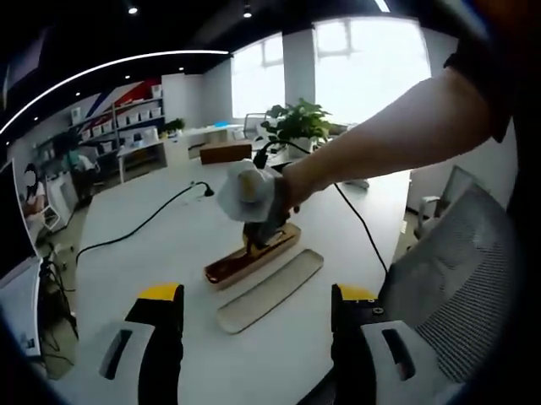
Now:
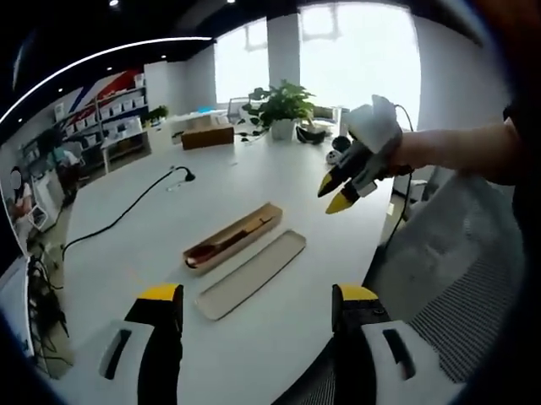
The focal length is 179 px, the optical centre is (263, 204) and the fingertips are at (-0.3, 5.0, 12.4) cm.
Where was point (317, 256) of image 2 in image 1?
[333, 274]
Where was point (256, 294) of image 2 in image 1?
[274, 310]
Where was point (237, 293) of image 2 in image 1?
[256, 309]
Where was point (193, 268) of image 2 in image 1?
[212, 283]
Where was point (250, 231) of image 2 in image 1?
[269, 249]
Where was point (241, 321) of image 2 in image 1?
[258, 335]
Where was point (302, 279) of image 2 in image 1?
[318, 296]
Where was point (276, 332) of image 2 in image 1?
[292, 347]
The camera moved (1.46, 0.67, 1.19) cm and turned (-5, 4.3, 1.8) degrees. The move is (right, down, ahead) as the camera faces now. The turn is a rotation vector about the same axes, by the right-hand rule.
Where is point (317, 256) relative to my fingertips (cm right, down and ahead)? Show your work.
In image 1: (333, 274)
Lens distortion: too large to triangulate
Estimated depth ≈ 32.4 cm
Right of the camera ≈ 10.5 cm
Down from the camera ≈ 10.2 cm
From the fingertips = (right, down, depth) - fingertips = (10.5, 10.2, 32.4) - (-0.3, 5.0, 12.4) = (10.8, 5.2, 20.0) cm
Between the fingers? no
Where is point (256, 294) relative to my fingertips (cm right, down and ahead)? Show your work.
In image 1: (274, 310)
Lens distortion: too large to triangulate
Estimated depth ≈ 26.3 cm
Right of the camera ≈ -1.1 cm
Down from the camera ≈ 14.6 cm
From the fingertips = (right, down, depth) - fingertips = (-1.1, 14.6, 26.3) - (-0.3, 5.0, 12.4) = (-0.8, 9.6, 13.9) cm
Between the fingers? no
